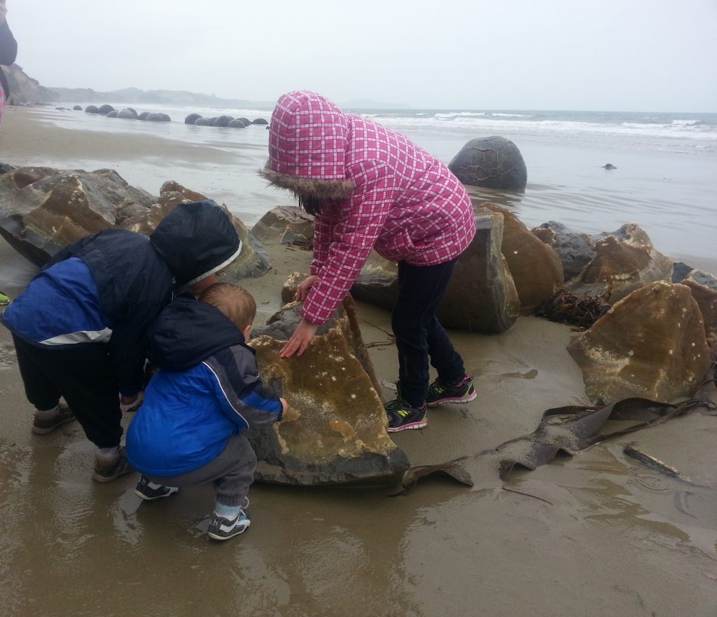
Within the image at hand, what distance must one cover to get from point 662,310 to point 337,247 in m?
2.13

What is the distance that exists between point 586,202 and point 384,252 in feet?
25.3

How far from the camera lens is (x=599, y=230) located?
7348mm

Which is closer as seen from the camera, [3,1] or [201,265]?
[201,265]

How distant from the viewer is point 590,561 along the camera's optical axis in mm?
1771

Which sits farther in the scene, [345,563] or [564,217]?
[564,217]

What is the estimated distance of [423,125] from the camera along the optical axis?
32.4 m

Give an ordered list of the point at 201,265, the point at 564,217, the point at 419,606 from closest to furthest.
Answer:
the point at 419,606
the point at 201,265
the point at 564,217

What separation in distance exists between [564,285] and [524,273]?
1.88 ft

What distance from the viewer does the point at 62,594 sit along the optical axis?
1.57 m

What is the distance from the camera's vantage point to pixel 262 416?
191cm

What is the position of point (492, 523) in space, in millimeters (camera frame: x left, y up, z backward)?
(-489, -782, -1967)

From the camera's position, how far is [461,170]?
1020 centimetres

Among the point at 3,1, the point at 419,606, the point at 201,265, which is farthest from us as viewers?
the point at 3,1

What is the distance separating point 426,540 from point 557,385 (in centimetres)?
167

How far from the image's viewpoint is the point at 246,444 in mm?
1996

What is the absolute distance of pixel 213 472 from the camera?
187 cm

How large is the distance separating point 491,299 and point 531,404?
0.89m

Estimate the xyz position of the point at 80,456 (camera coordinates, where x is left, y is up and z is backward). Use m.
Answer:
(1.15, -0.61, -2.23)

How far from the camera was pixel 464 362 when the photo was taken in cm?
346

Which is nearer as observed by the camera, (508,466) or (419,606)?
(419,606)

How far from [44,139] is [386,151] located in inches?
558

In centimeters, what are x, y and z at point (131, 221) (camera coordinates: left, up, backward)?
(173, 66, -412)
